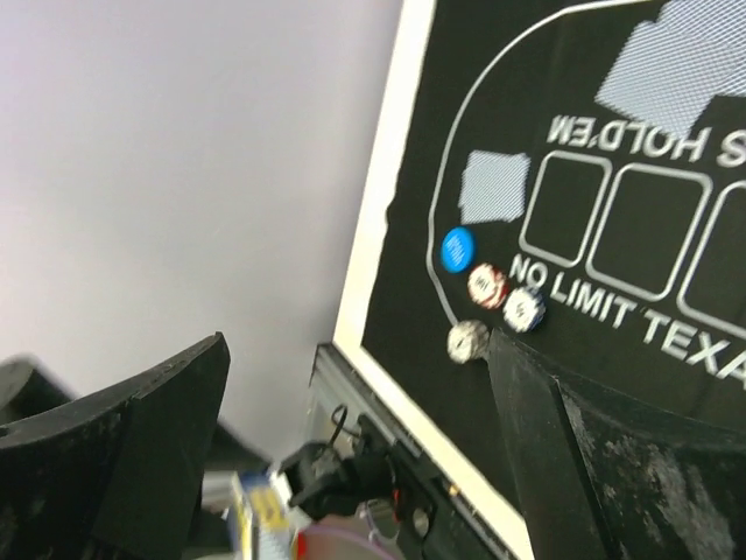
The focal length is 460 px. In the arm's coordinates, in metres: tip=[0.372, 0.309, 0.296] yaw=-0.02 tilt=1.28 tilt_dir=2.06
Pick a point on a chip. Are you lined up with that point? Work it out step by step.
Chip: pixel (525, 308)
Where the gripper would land if lowered straight down: (738, 334)
Error right in the image: about -0.165 m
Error up in the image: about 0.027 m
Image right, in the arm's axes = (cos(yaw), sin(yaw)) = (cos(-0.02), sin(-0.02)) = (1.000, -0.020)
Image up, in the arm's axes = (-sin(yaw), cos(yaw)) = (0.020, 1.000)
Move = error right * image right + error up * image up = -0.165 * (1.000, -0.020) + 0.027 * (0.020, 1.000) = (-0.164, 0.030) m
Target = tip + move = (0.372, 0.309) + (-0.164, 0.030) = (0.208, 0.339) m
Distance to move = sqrt((-0.164)^2 + 0.030^2) = 0.167 m
Lined up (within 0.02 m)? 0.167 >= 0.02, so no
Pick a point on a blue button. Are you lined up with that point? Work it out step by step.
Blue button: pixel (457, 251)
Where the gripper would land if lowered straight down: (738, 334)
Error right in the image: about -0.264 m
Error up in the image: about 0.099 m
Image right, in the arm's axes = (cos(yaw), sin(yaw)) = (cos(-0.02), sin(-0.02)) = (1.000, -0.020)
Image up, in the arm's axes = (-sin(yaw), cos(yaw)) = (0.020, 1.000)
Move = error right * image right + error up * image up = -0.264 * (1.000, -0.020) + 0.099 * (0.020, 1.000) = (-0.262, 0.104) m
Target = tip + move = (0.372, 0.309) + (-0.262, 0.104) = (0.110, 0.413) m
Distance to move = sqrt((-0.262)^2 + 0.104^2) = 0.282 m
Lined up (within 0.02 m)? 0.282 >= 0.02, so no
